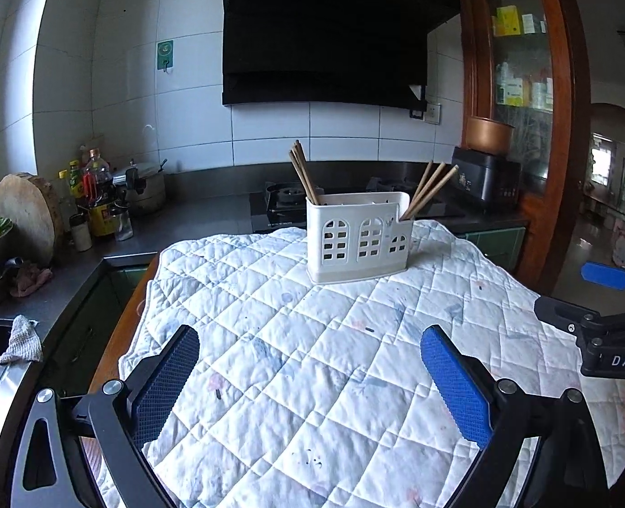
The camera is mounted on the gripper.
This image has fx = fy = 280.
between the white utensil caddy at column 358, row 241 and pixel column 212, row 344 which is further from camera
the white utensil caddy at column 358, row 241
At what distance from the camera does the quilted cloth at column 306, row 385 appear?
approx. 29.5 cm
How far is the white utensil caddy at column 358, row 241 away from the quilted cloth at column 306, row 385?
approx. 25.7 cm
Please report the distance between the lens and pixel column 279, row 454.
approx. 21.7 cm
